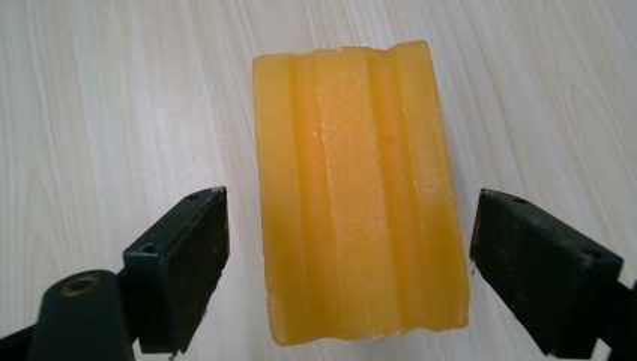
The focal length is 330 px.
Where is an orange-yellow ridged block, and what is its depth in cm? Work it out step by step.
Position in the image: (359, 187)
Opposite edges: (344, 48), (372, 336)
Apparent size = √((372 − 344)² + (336 − 48)²) = 289 px
True size ≈ 10.3 cm
Distance = focal length × true size ÷ apparent size = 330 × 10.3 ÷ 289 = 11.8 cm
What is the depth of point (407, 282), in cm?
11.1
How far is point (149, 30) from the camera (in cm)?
21.8
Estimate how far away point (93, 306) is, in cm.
5.6
